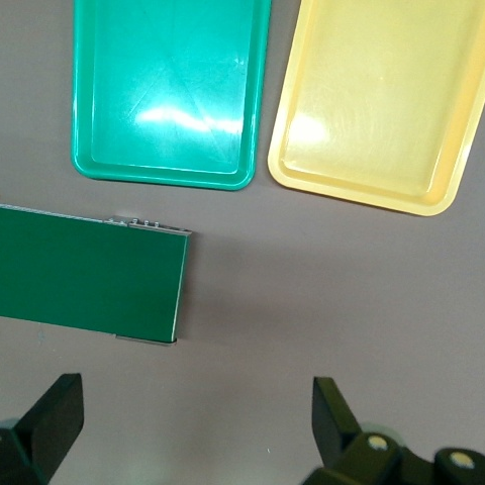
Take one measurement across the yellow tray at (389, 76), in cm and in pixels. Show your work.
Physical span ~ 26.5 cm
Edge pixels: (288, 69), (481, 110)
Span in the image = sqrt((481 - 288)**2 + (110 - 69)**2) = 197 px
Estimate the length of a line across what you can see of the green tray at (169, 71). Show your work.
Physical span ~ 25.3 cm
Edge pixels: (72, 89), (261, 95)
Span in the image = sqrt((261 - 72)**2 + (95 - 89)**2) = 189 px
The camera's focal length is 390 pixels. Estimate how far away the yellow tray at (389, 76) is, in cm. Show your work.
Depth = focal length * physical span / span in the image = 390 * 26.5 / 197 = 52.5 cm
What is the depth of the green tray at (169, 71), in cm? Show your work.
Depth = focal length * physical span / span in the image = 390 * 25.3 / 189 = 52.2 cm
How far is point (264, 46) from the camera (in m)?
0.506
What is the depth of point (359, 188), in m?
0.547
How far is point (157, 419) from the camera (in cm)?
63.4
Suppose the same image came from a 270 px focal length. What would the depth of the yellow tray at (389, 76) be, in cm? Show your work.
Depth = focal length * physical span / span in the image = 270 * 26.5 / 197 = 36.3 cm
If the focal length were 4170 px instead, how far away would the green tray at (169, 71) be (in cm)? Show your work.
Depth = focal length * physical span / span in the image = 4170 * 25.3 / 189 = 558.2 cm
